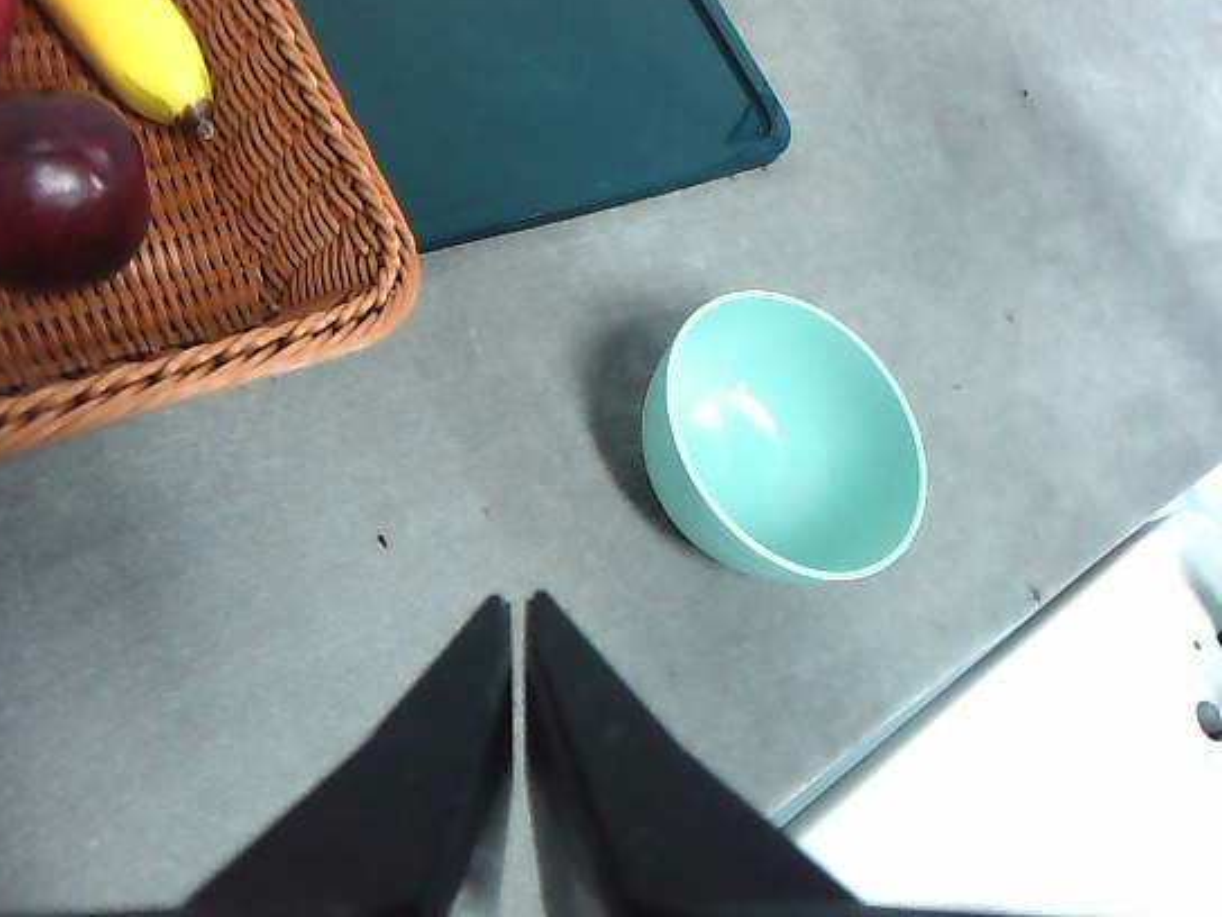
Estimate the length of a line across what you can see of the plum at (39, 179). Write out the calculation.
True size ≈ 6.1 cm
Opposite edges: (32, 91), (49, 291)
Apparent size = √((49 − 32)² + (291 − 91)²) = 201 px
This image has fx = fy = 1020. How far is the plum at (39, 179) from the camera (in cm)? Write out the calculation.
Depth = focal length × true size / apparent size = 1020 × 6.1 / 201 = 31.0 cm
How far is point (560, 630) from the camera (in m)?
0.111
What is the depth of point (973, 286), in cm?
56.9
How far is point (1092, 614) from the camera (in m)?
0.495
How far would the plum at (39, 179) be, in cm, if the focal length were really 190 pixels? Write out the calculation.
Depth = focal length × true size / apparent size = 190 × 6.1 / 201 = 5.8 cm
